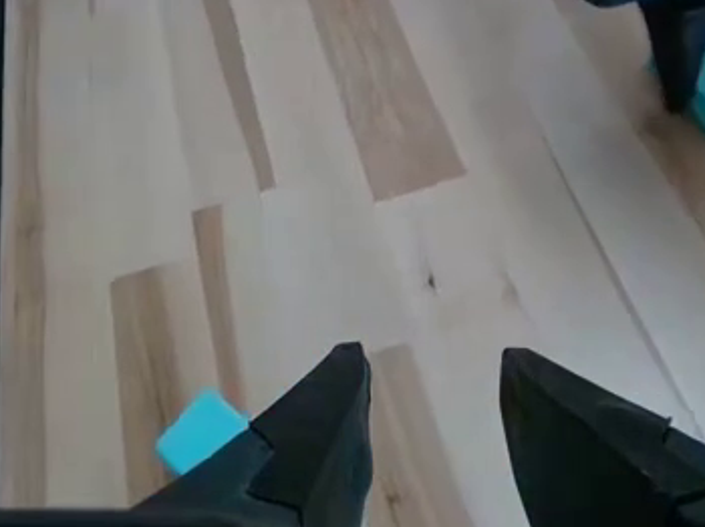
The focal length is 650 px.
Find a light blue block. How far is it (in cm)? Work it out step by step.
Location: (208, 425)
Endpoints: (168, 466), (228, 406)
Size in pixels = √((228 − 168)² + (466 − 406)²) = 85 px
True size ≈ 2.9 cm
Depth = focal length × true size ÷ size in pixels = 650 × 2.9 ÷ 85 = 22.2 cm
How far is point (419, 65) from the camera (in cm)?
36.0
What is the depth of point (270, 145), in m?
0.343
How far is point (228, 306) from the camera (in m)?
0.298
